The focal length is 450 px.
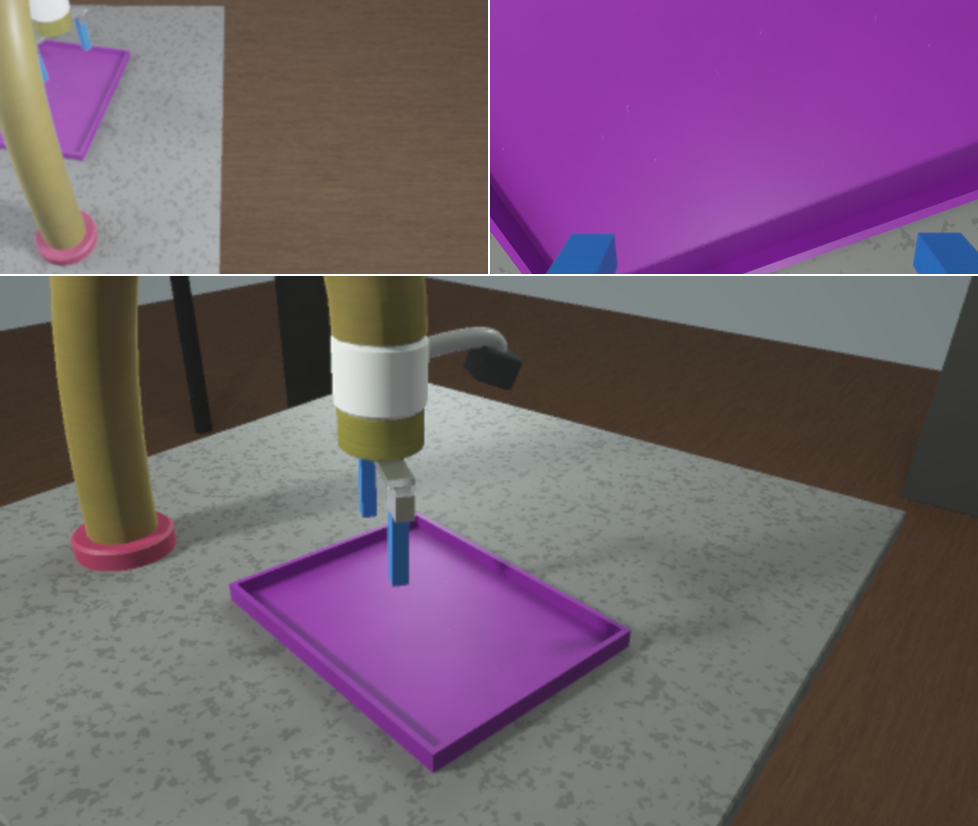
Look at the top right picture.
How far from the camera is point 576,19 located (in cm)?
19.9

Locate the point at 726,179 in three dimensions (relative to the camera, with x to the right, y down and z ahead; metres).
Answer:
(-0.004, 0.021, 0.226)

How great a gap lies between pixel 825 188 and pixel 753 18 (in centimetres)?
9.1

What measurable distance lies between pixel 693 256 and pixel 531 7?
14.6 centimetres

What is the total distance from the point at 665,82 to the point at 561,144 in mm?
61

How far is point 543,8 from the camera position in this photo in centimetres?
19.8

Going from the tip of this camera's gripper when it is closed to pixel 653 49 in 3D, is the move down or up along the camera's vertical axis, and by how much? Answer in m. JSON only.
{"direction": "up", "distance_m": 0.073}

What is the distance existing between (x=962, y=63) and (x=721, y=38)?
10.9 cm

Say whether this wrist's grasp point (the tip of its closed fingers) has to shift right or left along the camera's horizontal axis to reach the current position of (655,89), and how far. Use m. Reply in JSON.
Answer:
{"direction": "left", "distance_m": 0.046}

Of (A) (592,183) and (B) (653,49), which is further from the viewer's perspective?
(A) (592,183)

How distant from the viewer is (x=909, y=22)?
0.646 feet

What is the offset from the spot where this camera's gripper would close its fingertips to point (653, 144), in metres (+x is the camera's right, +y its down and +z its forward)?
(-0.049, -0.030, 0.082)

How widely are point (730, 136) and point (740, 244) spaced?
62mm

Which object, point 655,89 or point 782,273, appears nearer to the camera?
point 655,89

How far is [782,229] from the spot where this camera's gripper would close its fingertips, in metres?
0.100

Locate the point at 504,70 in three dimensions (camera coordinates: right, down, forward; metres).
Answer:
(-0.105, -0.031, 0.208)

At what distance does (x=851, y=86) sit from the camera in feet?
0.681

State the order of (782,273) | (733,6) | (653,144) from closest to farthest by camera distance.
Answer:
(733,6) → (653,144) → (782,273)

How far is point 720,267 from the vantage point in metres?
0.243

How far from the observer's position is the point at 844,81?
0.679 ft

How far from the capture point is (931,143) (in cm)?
21.7

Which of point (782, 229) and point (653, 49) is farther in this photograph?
point (782, 229)

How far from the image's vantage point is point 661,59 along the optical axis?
0.205m

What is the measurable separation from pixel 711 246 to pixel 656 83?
9.2 centimetres

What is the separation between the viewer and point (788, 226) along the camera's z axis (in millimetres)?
235

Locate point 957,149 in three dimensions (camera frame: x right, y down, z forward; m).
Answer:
(0.108, 0.006, 0.218)

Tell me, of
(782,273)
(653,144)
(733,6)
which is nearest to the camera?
(733,6)
